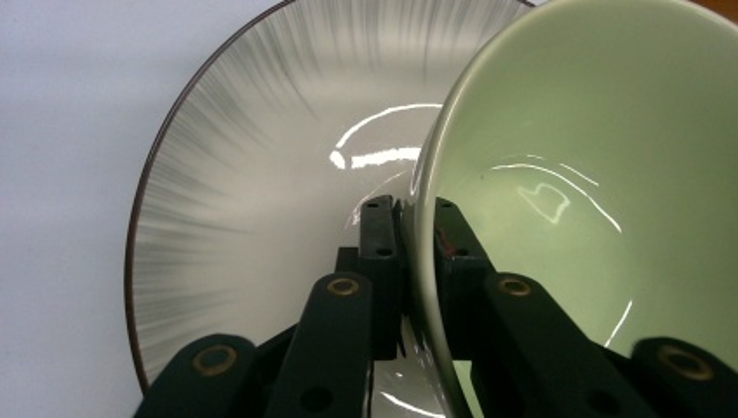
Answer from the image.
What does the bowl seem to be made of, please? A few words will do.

Glazed ceramic

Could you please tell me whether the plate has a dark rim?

Yes, the plate has a dark brown rim.

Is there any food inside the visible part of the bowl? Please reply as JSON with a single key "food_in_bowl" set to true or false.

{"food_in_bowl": false}

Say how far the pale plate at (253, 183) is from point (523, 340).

8.9 cm

